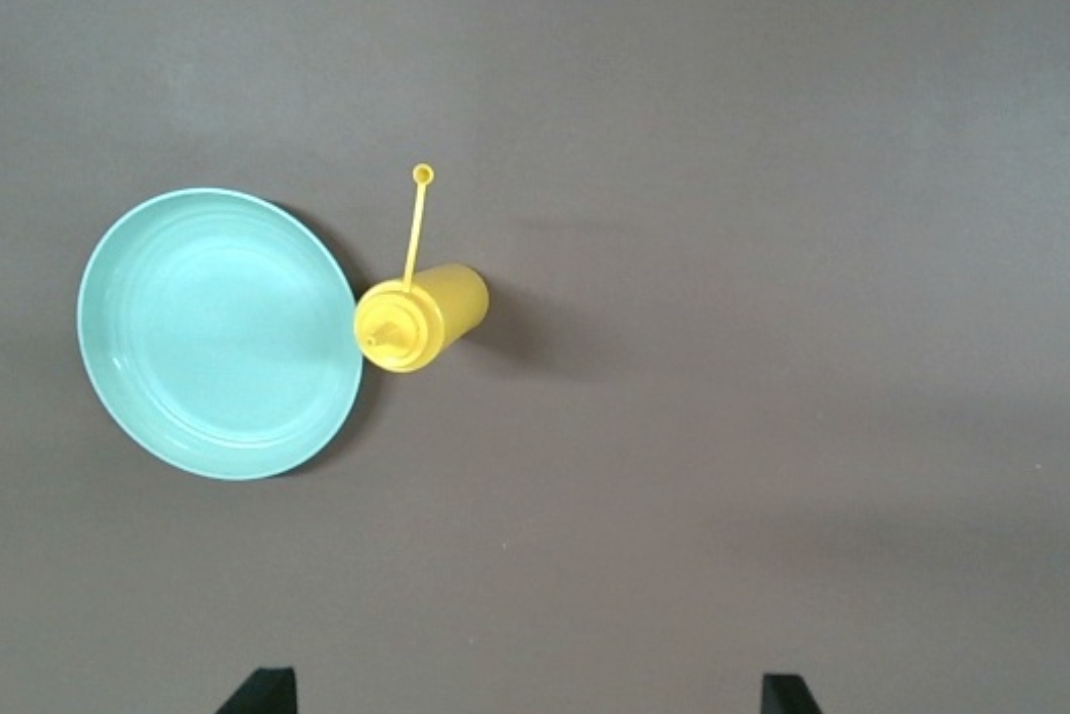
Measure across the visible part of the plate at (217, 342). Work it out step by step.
Real span ≈ 19.9 cm
Opposite edges: (219, 189), (219, 477)
Span in pixels = 477 − 189 = 288 px
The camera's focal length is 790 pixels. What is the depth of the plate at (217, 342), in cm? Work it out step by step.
Distance from the camera = focal length × real span ÷ span in pixels = 790 × 19.9 ÷ 288 = 54.6 cm
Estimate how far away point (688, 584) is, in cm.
57.9
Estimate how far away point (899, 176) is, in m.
0.508
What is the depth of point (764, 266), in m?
0.525
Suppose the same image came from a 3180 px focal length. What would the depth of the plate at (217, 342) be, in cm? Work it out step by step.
Distance from the camera = focal length × real span ÷ span in pixels = 3180 × 19.9 ÷ 288 = 219.7 cm
